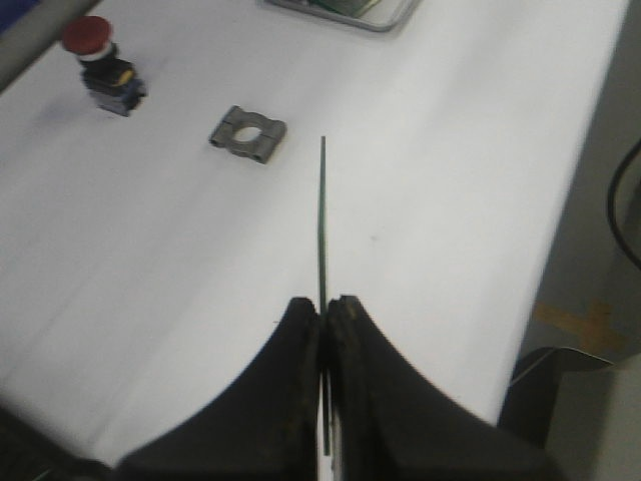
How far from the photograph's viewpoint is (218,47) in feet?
1.525

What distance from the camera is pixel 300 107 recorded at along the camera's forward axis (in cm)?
41.9

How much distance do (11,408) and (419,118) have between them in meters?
0.352

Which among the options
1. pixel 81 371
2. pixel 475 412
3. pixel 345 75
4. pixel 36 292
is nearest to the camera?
pixel 475 412

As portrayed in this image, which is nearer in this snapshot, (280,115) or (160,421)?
(160,421)

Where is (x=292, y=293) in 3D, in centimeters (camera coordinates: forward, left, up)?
(33.5, 1.9, -5.1)

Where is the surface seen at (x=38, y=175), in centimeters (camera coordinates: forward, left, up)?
(40.4, 23.0, 3.5)

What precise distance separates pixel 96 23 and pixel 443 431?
1.334 ft

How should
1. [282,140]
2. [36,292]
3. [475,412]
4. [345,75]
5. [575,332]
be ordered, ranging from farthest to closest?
[575,332] → [345,75] → [282,140] → [36,292] → [475,412]

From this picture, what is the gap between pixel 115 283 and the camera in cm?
34.9

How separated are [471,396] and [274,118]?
25.9 centimetres

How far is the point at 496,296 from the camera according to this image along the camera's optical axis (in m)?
0.322

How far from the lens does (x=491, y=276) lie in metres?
0.329

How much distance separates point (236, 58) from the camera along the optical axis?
1.493 ft

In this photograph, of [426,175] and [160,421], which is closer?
[160,421]

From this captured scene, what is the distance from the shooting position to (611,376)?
705mm

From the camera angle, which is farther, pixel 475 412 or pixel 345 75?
pixel 345 75

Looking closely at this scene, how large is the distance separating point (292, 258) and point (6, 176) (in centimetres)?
25.2

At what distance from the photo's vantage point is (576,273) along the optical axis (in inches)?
43.14

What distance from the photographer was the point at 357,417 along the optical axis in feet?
0.258

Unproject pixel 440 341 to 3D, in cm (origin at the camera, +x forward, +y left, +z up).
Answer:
(31.1, -7.5, -7.7)

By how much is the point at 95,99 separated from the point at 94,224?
0.119 meters

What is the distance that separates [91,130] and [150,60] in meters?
0.090
